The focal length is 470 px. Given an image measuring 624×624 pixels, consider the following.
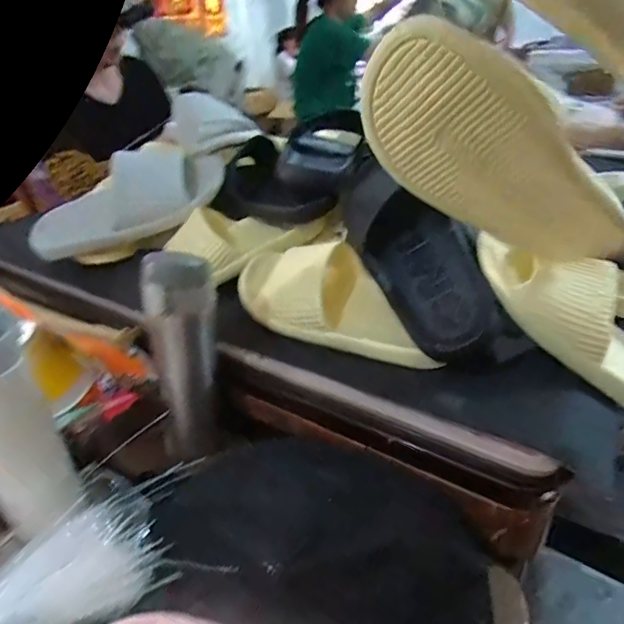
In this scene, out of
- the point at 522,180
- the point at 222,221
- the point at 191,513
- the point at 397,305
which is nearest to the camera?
the point at 522,180

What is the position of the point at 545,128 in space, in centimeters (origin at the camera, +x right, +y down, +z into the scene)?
(15.5, -12.1, 31.0)

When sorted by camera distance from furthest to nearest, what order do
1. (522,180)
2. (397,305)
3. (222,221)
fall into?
(222,221), (397,305), (522,180)

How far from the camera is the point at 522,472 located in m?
0.367

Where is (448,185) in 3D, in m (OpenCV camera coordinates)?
(0.104, -0.097, 0.358)

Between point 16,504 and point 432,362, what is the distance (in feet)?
1.254

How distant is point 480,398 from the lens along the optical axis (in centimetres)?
47.0

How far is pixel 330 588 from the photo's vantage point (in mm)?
378

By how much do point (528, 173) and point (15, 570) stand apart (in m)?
0.487

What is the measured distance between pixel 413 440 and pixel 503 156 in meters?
0.240

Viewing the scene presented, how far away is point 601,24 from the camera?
224 millimetres

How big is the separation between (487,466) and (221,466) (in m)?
0.230

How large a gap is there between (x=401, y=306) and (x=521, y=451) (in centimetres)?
16.3

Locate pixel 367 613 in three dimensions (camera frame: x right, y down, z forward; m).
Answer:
(0.043, 0.235, 0.363)

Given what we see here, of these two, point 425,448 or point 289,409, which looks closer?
point 425,448

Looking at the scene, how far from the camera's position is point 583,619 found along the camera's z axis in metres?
0.943

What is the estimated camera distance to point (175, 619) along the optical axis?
0.341 m

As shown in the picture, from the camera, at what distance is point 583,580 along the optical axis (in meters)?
0.962

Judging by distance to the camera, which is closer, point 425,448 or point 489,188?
point 489,188

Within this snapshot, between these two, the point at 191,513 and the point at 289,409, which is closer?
the point at 191,513

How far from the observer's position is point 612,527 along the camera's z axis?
686 millimetres

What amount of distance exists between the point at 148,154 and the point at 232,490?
45.3 cm

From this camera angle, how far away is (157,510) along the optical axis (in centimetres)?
39.5
